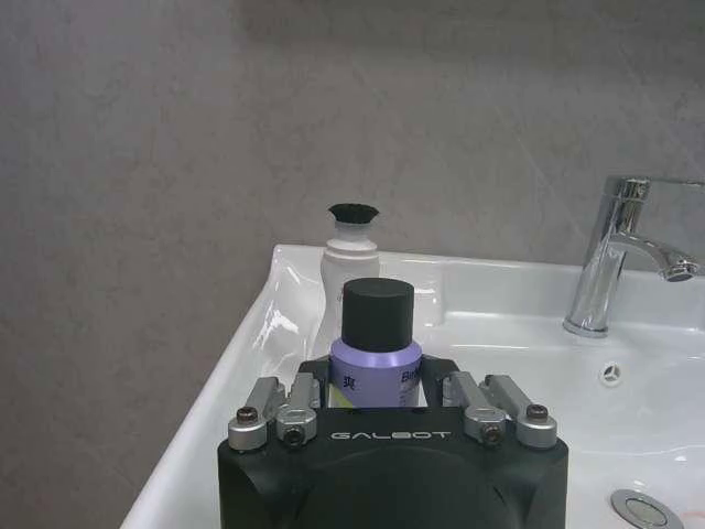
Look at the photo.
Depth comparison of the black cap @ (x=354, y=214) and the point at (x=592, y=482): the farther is the point at (x=592, y=482).
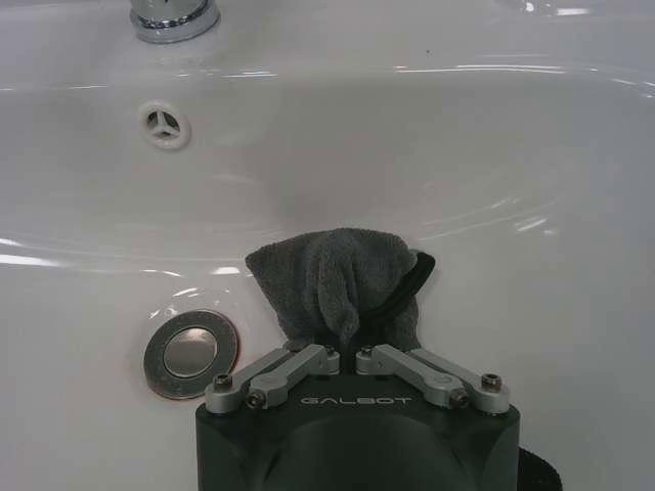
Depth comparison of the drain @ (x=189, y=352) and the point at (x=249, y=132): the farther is the drain @ (x=189, y=352).
